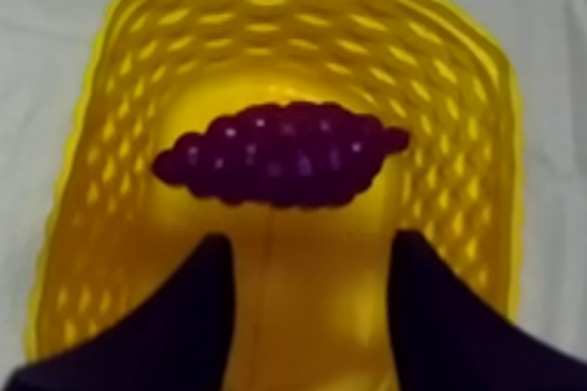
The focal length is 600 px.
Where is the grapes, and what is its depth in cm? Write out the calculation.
Pixel: (283, 155)
Edges: (158, 154), (390, 154)
Apparent size = 390 - 158 = 232 px
True size ≈ 11.2 cm
Depth = focal length · true size / apparent size = 600 · 11.2 / 232 = 29.0 cm
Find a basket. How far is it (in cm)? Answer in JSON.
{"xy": [124, 133], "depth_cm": 25.5}
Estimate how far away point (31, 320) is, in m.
0.171
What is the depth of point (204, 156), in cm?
27.5
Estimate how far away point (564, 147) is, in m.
0.370
